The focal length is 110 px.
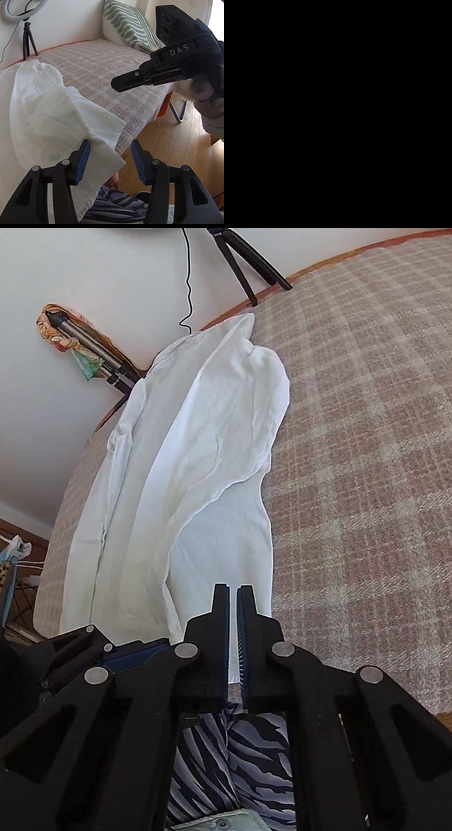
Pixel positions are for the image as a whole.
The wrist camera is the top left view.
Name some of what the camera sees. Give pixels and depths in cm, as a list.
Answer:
- white garment (32, 110): 15.1 cm

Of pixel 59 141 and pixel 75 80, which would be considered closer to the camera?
pixel 59 141

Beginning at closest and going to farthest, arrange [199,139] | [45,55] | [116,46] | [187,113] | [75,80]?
1. [75,80]
2. [45,55]
3. [116,46]
4. [199,139]
5. [187,113]

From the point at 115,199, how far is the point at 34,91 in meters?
0.288

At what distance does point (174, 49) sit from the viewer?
71mm

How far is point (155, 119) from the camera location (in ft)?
2.350

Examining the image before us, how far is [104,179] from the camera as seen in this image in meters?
0.111

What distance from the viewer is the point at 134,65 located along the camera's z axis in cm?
35.6

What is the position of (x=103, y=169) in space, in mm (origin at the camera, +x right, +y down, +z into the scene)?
(-10, 70, 116)

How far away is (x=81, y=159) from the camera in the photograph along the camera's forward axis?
8.1 centimetres

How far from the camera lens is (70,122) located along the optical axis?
0.136 meters

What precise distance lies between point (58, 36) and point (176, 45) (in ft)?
2.287

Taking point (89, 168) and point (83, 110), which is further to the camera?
point (83, 110)

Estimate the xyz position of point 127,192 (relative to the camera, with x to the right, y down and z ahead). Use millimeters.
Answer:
(77, 389, 396)

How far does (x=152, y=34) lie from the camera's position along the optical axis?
80.5 cm

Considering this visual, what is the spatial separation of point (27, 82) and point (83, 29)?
2.101 feet

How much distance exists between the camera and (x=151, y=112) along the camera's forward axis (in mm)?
211

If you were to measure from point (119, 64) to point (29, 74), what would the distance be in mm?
290
